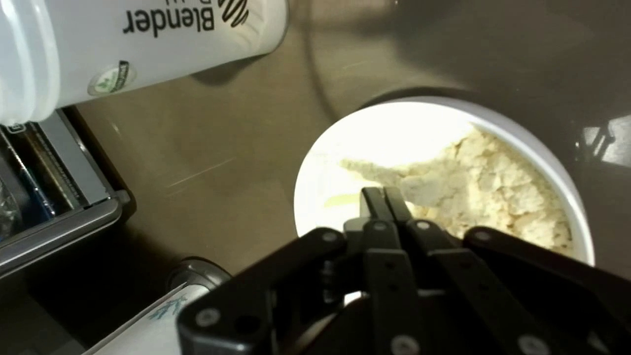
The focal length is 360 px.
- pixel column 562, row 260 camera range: 107 mm.
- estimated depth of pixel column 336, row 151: 209 mm.
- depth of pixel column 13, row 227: 439 mm.
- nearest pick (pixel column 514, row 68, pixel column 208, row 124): Pixel column 514, row 68.
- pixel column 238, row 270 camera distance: 439 mm.
